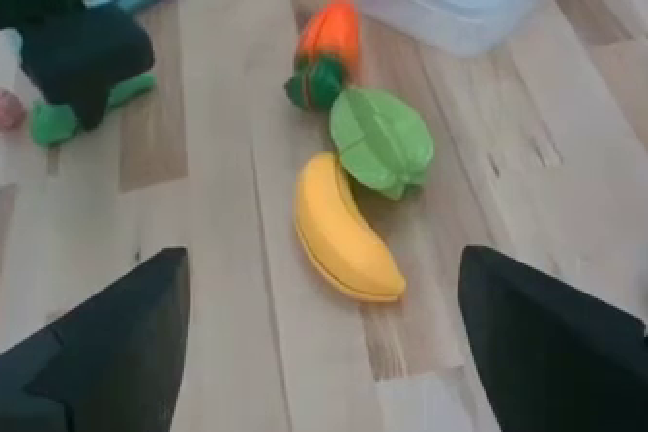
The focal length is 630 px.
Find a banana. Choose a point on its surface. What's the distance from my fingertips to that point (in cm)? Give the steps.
Where the fingertips would meet: at (330, 269), depth ≈ 10.9 cm
Banana: at (345, 246), depth ≈ 32.0 cm
Ahead = object depth − fingertip depth = 32.0 − 10.9 = 21.1 cm
Right of the fingertips ≈ 2.8 cm
Down from the fingertips ≈ 2.4 cm
Straight-line distance = √(ahead² + right² + down²) = √(21.1² + 2.8² + 2.4²) = 21.4 cm
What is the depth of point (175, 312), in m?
0.09
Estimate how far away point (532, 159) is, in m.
0.36
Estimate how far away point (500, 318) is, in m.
0.09
